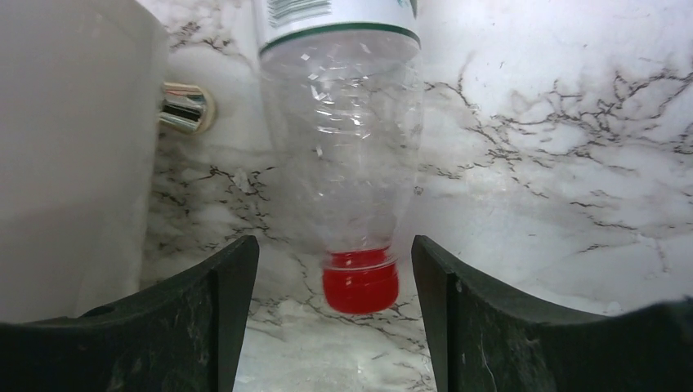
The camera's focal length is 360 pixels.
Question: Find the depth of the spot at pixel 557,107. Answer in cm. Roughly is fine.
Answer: About 16 centimeters.

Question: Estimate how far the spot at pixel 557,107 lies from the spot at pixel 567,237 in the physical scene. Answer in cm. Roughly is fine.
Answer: About 6 centimeters.

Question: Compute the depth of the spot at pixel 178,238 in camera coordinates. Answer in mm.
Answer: About 198 millimeters.

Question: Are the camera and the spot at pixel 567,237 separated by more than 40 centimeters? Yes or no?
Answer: No.

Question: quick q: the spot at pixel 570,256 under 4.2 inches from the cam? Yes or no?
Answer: No.

